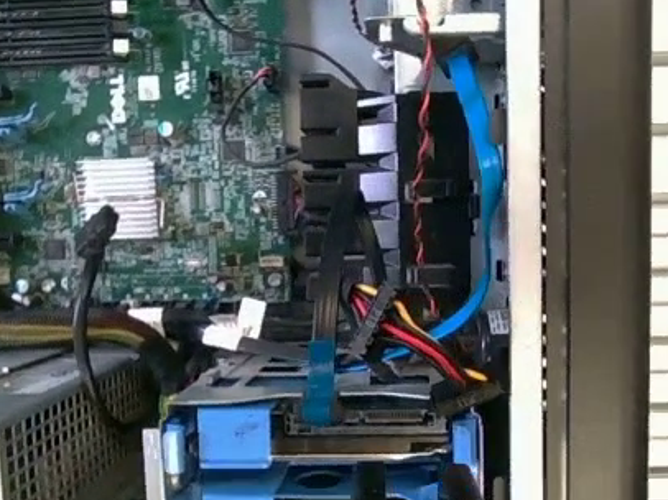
Compute the depth difference, pixel [199, 127] minus pixel [167, 365]. In meters, please.
0.068 meters
Let me know whether pixel [410, 311] is farther from the camera than 0.4 meters. Yes or no?
No
What distance is there between pixel [614, 336] and pixel [199, 127]? In meters, please.
0.257 meters
What's the straight distance from pixel [422, 25] over to pixel [410, 311]? In meters, please.
0.120 meters
depth of pixel [614, 336]
In meters, please.
0.204 meters
how far away is pixel [422, 25] from the camera in this shot
In meters, please.
0.216 meters
From this vantage point, how far off is pixel [338, 152]? In meters, please.
0.290 meters
Camera-to-pixel [527, 298] range? In meters, please.
0.208 meters
